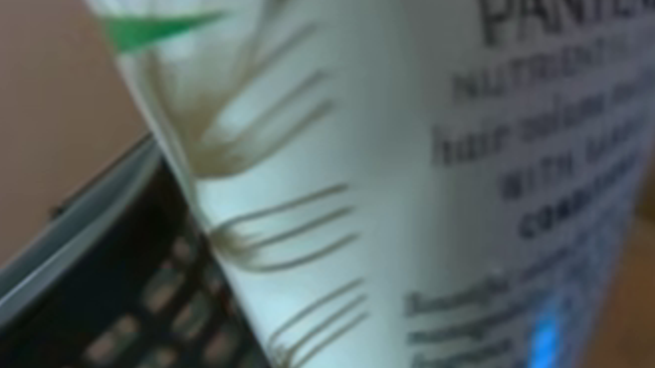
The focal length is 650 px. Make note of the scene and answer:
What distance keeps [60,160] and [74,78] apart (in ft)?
0.302

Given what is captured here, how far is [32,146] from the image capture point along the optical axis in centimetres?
76.5

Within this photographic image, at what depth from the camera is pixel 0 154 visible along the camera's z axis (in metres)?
0.760

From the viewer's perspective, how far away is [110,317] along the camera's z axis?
0.318 m

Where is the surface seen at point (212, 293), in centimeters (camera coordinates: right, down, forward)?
(-5.5, 5.4, 33.4)

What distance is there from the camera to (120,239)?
1.032ft

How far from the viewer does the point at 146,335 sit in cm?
32.7

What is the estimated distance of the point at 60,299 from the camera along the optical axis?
30.7 centimetres

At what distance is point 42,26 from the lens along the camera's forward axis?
744mm

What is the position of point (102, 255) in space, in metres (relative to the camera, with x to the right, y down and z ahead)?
(-0.099, 0.032, 0.312)

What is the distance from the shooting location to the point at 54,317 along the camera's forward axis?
308 mm

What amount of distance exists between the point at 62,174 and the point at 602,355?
24.20 inches

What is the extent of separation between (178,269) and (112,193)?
5.2cm

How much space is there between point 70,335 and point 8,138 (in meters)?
0.511

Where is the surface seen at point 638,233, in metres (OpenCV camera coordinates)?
(0.231, 0.038, 0.452)

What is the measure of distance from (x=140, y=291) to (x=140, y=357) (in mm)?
33

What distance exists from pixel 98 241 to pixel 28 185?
513mm

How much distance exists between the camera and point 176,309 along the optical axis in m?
0.330
